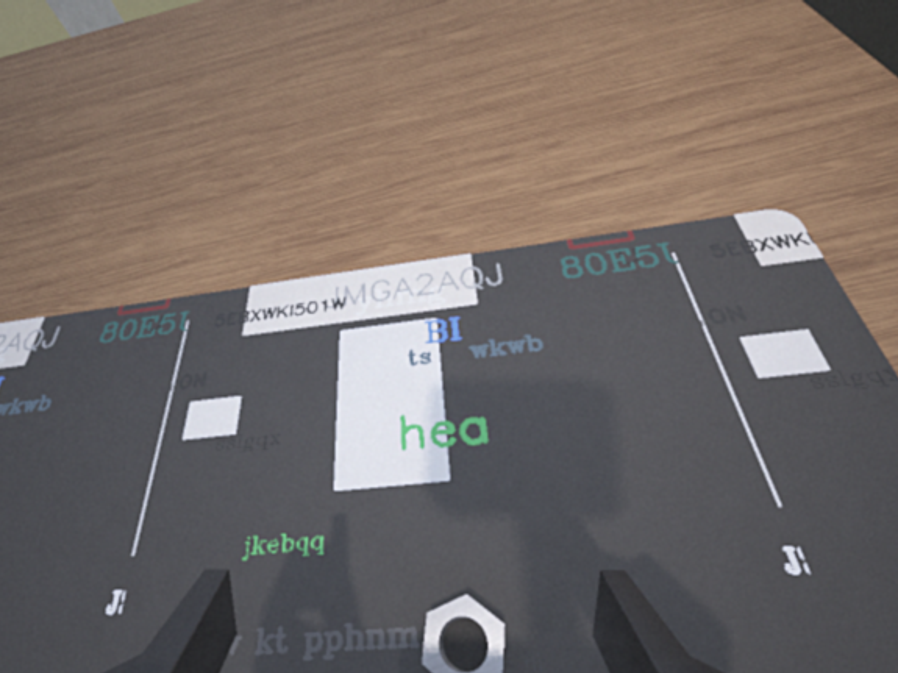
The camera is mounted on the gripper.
<question>How far to the side of the end effector does the nut lie? Measure in millimetres. Reply in plain English.</question>
<answer>10 millimeters right, more or less.</answer>
<question>How far to the side of the end effector does point x=311, y=330 lie? Measure in millimetres. Reply in plain English.</question>
<answer>66 millimeters left, more or less.</answer>
<question>How far to the side of the end effector does point x=784, y=611 lie? Measure in millimetres. Reply in plain English.</question>
<answer>153 millimeters right, more or less.</answer>
<question>How far to the side of the end effector does point x=330, y=665 lie? Measure in millimetres. Reply in plain English.</question>
<answer>37 millimeters left, more or less.</answer>
